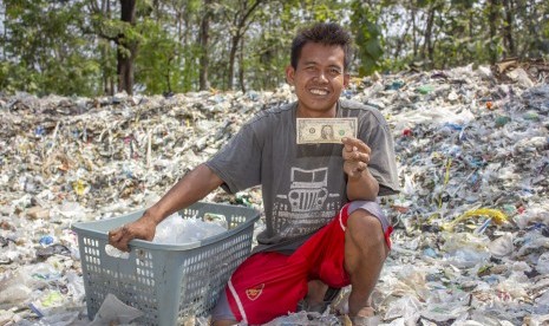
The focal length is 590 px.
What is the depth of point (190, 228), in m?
2.742
